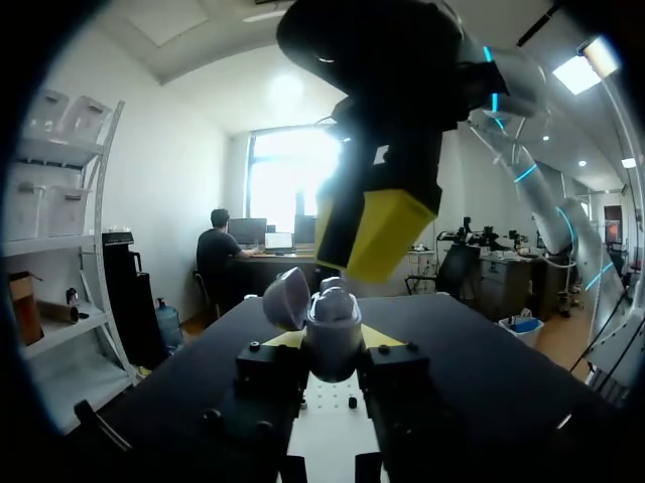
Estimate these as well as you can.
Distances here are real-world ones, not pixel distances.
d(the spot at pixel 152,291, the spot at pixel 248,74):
2.29 m
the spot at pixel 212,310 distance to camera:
2.05 m
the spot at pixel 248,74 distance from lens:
1.48 m
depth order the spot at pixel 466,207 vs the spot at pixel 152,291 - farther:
the spot at pixel 466,207
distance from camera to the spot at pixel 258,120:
2.43 m
